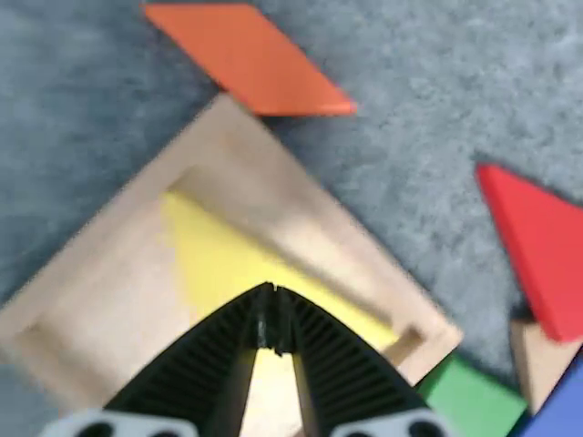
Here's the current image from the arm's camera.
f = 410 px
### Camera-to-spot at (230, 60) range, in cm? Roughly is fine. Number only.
14

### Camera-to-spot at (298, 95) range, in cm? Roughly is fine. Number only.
14

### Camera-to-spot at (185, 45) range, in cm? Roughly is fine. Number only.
14

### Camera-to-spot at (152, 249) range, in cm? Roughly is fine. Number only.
15

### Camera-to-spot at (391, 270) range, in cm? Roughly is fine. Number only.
15

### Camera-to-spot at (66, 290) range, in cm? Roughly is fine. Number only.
15

